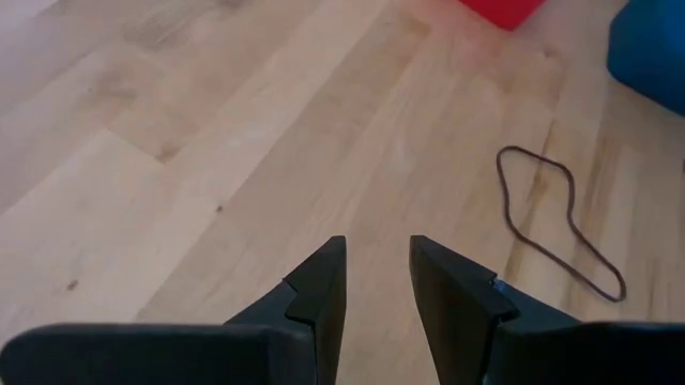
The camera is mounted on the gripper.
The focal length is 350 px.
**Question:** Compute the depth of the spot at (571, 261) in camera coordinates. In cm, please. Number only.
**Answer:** 26.4

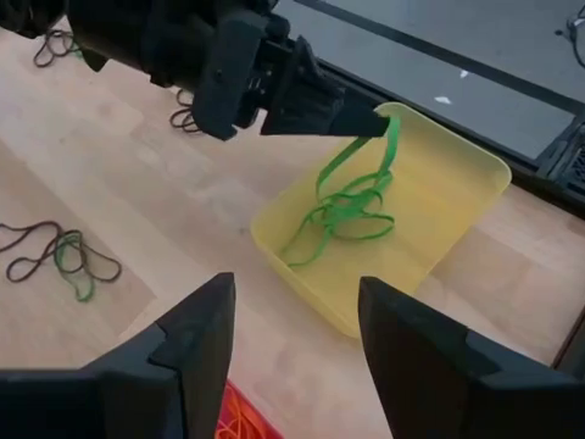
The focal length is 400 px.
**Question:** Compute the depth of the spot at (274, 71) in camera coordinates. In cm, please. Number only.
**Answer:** 22.0

